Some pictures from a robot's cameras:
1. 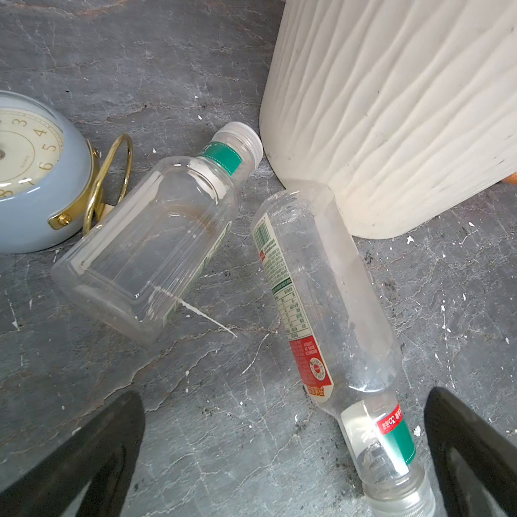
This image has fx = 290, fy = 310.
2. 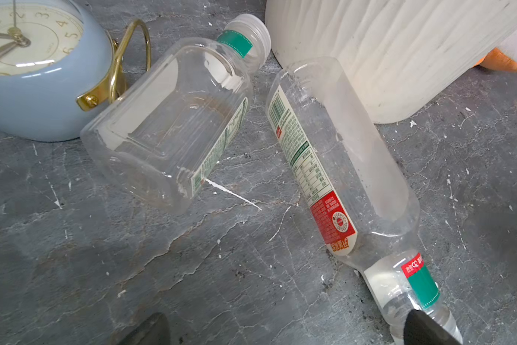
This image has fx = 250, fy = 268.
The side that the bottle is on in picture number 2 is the right.
